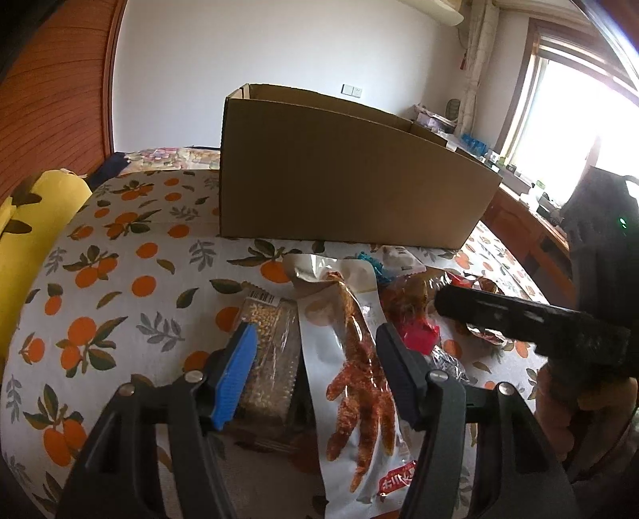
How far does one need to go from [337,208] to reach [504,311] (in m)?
0.157

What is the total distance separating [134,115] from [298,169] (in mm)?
2059

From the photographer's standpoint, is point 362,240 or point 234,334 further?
point 362,240

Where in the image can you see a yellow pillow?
[36, 224]

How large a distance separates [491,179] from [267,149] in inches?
9.42

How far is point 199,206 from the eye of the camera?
237 mm

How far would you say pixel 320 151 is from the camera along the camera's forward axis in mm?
167

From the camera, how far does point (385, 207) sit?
0.723 ft

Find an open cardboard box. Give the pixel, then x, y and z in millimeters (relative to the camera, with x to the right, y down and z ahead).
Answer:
(352, 172), at (28, -74, 186)

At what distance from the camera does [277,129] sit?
0.490 ft

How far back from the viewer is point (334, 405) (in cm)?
10.6

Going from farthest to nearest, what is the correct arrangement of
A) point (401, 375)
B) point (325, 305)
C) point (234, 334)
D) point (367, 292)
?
point (367, 292)
point (325, 305)
point (234, 334)
point (401, 375)

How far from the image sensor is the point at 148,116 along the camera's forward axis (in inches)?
50.79

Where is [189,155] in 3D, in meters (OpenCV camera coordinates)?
(-0.580, -0.492, 0.923)

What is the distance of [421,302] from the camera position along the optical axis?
0.157m

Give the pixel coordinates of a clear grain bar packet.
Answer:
(268,359)

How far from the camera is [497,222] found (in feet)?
3.796

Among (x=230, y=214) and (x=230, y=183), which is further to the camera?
(x=230, y=214)

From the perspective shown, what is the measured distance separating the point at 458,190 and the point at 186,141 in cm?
199.3

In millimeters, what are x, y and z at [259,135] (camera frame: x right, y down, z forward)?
(-40, -89, 150)

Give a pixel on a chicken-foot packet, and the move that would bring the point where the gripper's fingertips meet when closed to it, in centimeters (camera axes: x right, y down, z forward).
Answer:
(352, 359), offset (1.9, 1.7, -0.4)
